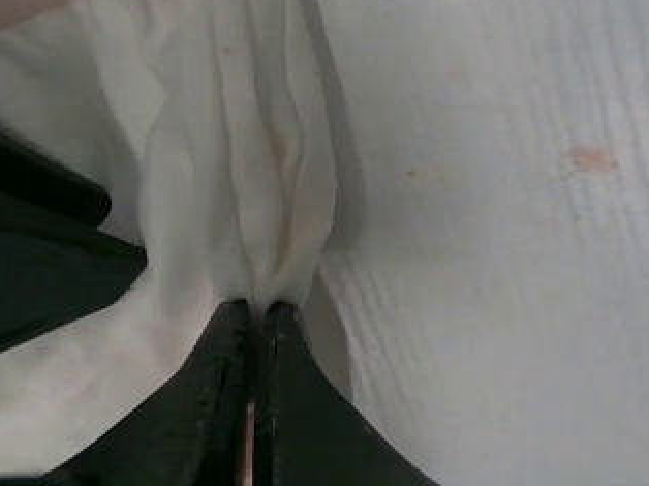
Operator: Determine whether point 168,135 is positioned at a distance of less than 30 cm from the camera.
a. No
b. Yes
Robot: b. Yes
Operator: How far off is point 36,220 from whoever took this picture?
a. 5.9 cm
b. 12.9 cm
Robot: b. 12.9 cm
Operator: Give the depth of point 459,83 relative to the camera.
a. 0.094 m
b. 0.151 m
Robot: b. 0.151 m
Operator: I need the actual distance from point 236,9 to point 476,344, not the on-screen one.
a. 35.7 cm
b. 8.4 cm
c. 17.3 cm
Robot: b. 8.4 cm
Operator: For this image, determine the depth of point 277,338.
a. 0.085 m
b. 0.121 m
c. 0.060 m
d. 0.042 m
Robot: b. 0.121 m
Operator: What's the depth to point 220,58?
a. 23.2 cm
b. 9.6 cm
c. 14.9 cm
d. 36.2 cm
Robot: c. 14.9 cm
